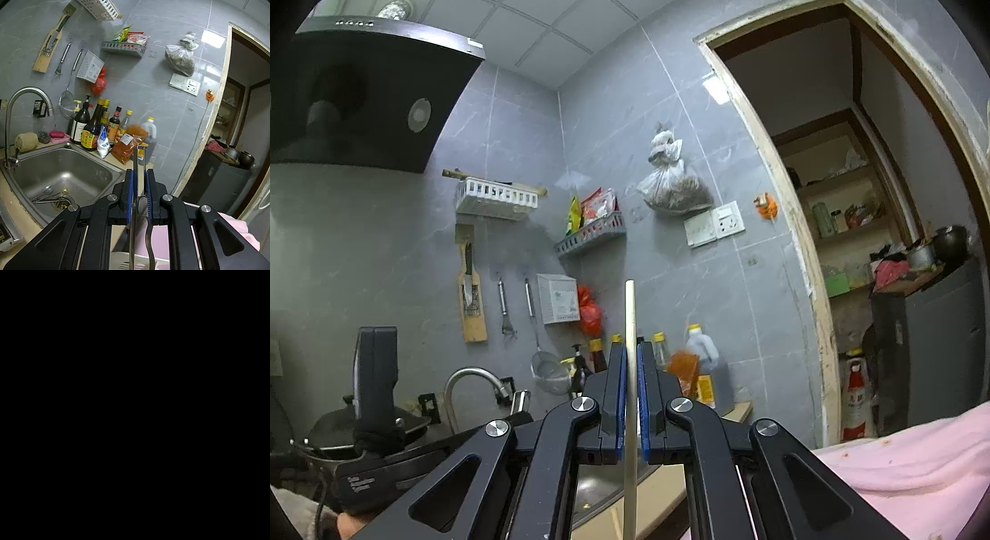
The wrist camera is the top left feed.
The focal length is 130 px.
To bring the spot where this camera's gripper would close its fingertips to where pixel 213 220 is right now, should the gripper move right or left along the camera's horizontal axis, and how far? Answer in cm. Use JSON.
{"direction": "right", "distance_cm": 3.9}

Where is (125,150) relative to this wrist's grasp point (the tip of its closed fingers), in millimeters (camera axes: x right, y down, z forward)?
(-51, 35, 493)

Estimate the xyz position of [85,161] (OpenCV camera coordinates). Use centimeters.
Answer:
(-23.1, 12.0, 55.3)

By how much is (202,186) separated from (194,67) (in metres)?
1.106

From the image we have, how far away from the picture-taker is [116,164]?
0.586m

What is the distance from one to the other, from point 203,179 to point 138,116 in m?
1.003

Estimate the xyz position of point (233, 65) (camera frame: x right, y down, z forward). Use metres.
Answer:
(1.551, -1.129, 1.349)

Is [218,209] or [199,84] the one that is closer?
[199,84]

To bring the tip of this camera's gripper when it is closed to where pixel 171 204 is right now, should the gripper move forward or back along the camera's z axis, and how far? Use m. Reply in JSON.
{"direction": "back", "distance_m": 0.062}

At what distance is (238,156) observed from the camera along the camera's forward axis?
1070 mm

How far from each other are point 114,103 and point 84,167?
0.425m

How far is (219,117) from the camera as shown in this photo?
1.729 m

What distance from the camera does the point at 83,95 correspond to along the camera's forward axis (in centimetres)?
70.7

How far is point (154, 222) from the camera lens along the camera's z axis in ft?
0.195

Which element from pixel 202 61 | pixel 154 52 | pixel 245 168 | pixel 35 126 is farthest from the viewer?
pixel 245 168

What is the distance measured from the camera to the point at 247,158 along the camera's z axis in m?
0.927

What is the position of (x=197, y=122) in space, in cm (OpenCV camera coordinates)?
(35.2, -7.1, 65.7)

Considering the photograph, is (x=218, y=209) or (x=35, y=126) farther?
(x=218, y=209)

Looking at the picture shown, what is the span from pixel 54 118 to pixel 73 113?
0.116 metres

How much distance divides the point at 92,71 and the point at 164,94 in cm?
41.7

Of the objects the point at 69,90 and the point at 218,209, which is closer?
the point at 69,90

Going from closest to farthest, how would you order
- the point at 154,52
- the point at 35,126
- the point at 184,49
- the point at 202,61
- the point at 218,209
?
the point at 35,126 < the point at 184,49 < the point at 202,61 < the point at 154,52 < the point at 218,209

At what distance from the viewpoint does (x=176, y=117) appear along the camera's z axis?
683 mm

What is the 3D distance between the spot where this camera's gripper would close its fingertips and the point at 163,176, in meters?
0.672

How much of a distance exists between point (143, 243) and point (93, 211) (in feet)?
0.893

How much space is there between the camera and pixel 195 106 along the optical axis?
25.48 inches

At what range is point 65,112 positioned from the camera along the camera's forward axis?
597mm
